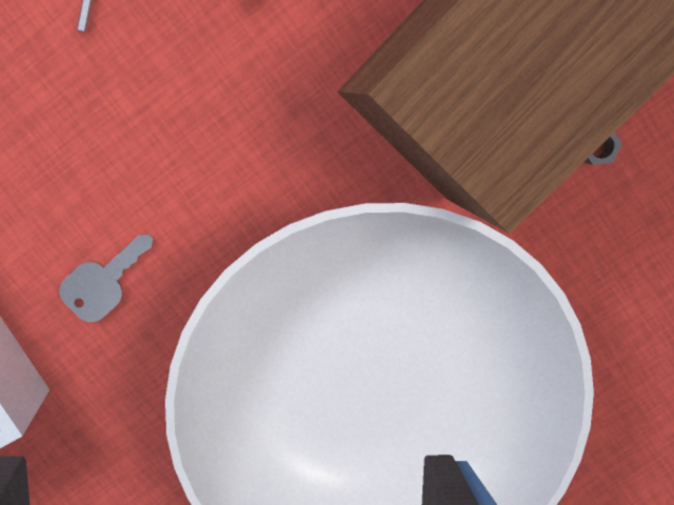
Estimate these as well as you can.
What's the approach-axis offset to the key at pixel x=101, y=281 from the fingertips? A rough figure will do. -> 15 centimeters
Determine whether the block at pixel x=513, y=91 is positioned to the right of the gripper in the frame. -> yep
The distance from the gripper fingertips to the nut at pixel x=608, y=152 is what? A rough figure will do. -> 22 centimeters
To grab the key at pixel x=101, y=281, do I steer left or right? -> left
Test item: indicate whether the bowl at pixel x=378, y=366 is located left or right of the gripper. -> right
